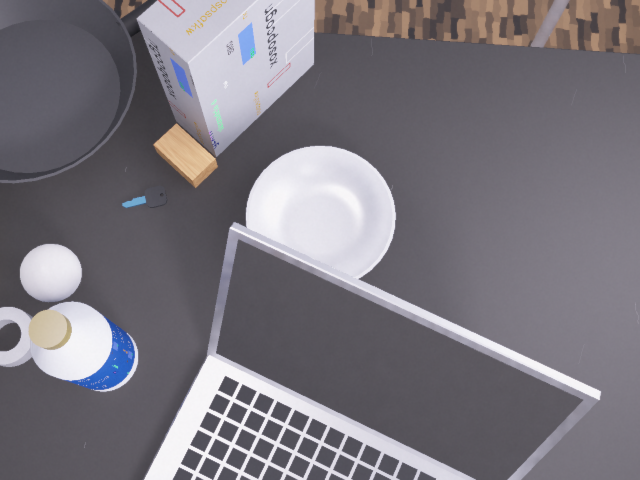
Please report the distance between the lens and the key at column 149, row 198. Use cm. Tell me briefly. The camera is 81.0 cm from the key at column 149, row 198.
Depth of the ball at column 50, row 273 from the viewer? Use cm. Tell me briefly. The camera is 73.2 cm from the ball at column 50, row 273.
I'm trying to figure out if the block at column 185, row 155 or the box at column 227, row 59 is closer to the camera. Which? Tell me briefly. The box, I think.
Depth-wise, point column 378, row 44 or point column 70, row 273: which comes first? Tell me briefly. Point column 70, row 273 sits closer.
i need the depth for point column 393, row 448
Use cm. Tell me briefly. Looks like 73.3 cm.
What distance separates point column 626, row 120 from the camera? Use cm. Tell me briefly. Close to 84.7 cm.
